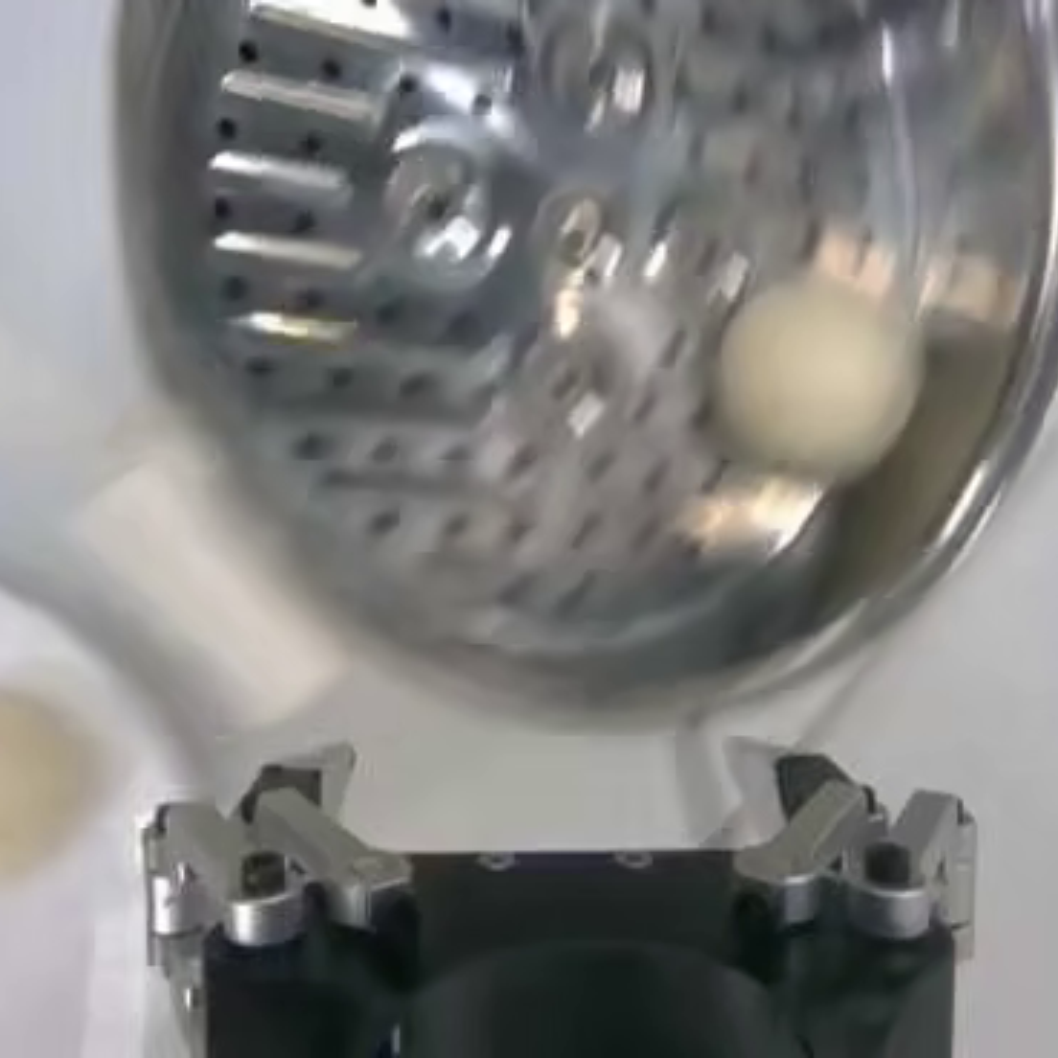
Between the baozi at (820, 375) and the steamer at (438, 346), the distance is 13 cm.
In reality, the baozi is 7 cm wide.
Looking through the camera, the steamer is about 31 cm away.
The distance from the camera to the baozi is 32 cm.
